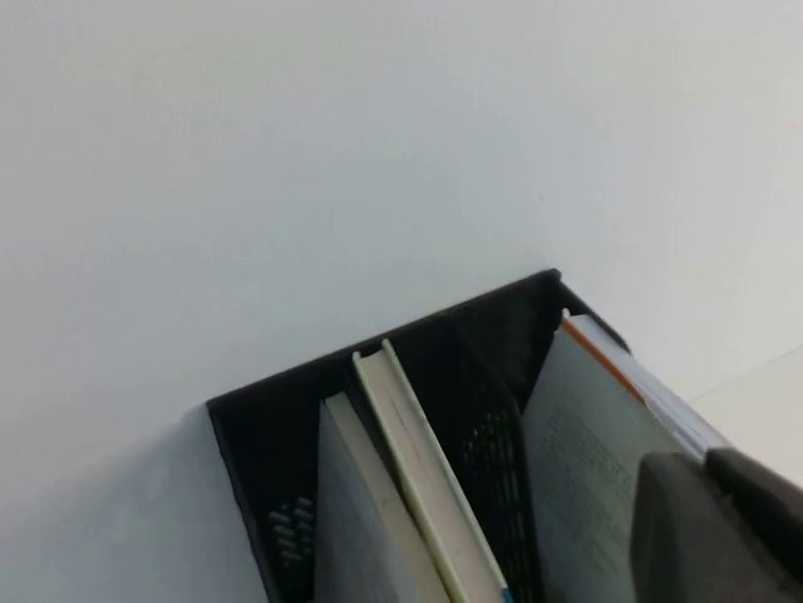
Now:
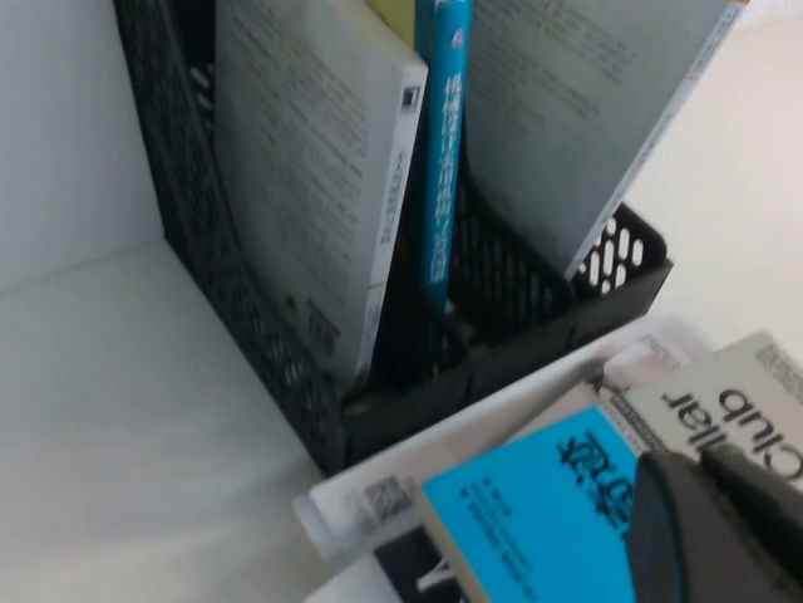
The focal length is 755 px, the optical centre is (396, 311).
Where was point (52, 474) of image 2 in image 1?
out of view
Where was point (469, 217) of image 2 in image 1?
out of view
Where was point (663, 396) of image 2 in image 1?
out of view
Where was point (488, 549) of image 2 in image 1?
out of view
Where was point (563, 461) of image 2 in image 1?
out of view
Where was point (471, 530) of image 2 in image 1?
out of view
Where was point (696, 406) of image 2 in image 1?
out of view
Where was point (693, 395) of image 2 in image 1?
out of view
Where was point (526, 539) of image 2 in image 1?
out of view
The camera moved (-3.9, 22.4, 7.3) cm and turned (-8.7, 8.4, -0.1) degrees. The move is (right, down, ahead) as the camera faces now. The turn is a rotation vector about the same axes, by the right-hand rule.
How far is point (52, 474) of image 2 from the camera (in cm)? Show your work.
In image 1: out of view, so can't triangulate
Depth ≈ 46.2 cm
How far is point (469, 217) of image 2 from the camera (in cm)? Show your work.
In image 1: out of view, so can't triangulate
Depth ≈ 54.9 cm
